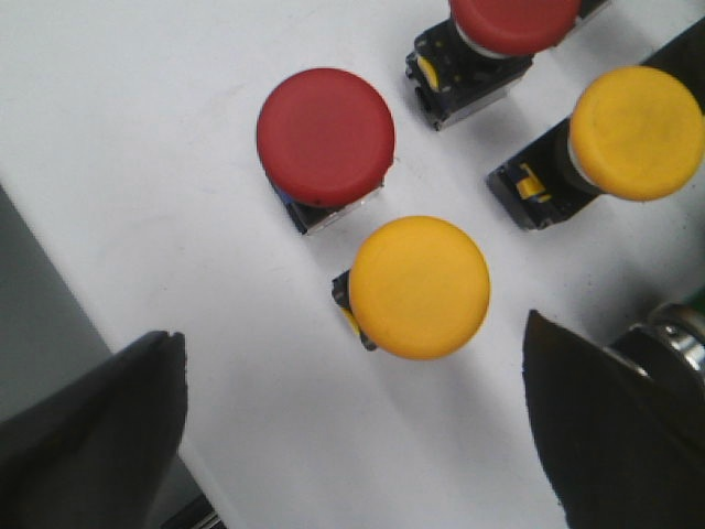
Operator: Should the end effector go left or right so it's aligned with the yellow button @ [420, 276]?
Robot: right
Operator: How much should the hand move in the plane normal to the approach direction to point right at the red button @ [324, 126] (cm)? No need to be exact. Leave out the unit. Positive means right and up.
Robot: (-1, 5)
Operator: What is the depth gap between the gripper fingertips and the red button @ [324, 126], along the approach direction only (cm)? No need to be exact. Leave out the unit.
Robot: 5
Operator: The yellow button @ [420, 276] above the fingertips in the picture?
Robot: yes
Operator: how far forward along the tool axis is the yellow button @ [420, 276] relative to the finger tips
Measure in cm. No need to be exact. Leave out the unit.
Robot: 3
